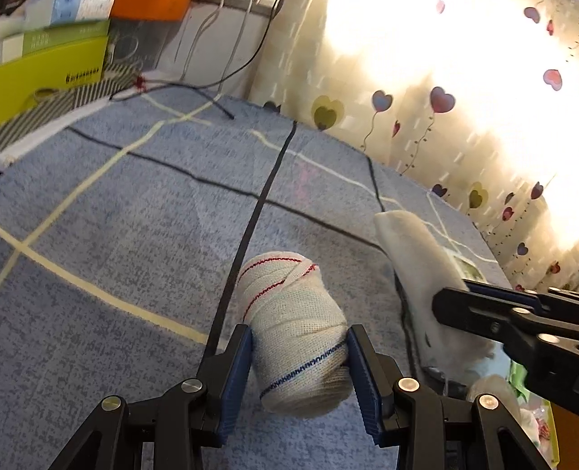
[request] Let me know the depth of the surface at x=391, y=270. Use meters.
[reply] 0.280
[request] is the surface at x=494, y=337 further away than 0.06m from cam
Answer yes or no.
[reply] Yes
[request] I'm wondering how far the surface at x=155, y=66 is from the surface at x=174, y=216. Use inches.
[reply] 22.5
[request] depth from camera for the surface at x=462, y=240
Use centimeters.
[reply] 48.0
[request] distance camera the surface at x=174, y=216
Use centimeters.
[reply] 21.9
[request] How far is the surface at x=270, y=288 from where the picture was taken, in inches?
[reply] 4.8
